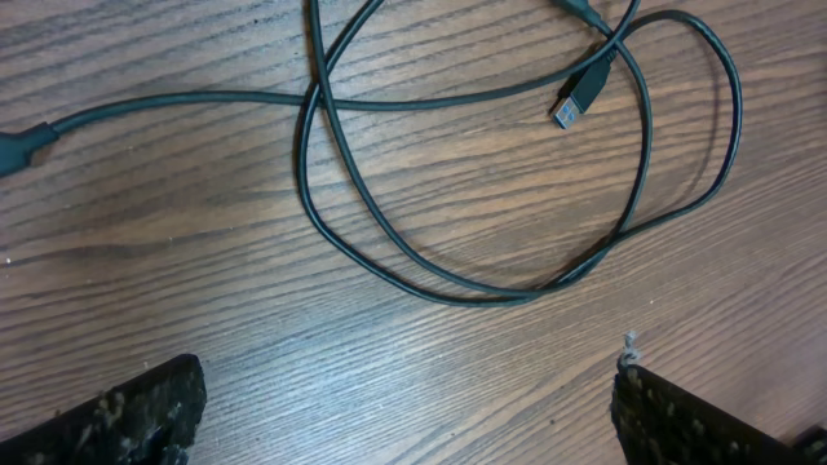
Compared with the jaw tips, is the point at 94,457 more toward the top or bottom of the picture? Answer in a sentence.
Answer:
The point at 94,457 is nearer the bottom of the picture than the jaw tips.
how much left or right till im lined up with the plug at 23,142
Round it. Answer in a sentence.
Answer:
The horizontal offset in the image from the tool tip to the plug at 23,142 is 6 in to the left.
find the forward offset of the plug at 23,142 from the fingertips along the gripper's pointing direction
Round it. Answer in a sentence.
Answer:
The forward offset of the plug at 23,142 from the gripper's fingertips along the gripper's pointing direction is 3 in.
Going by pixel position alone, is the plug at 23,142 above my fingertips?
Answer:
Yes.
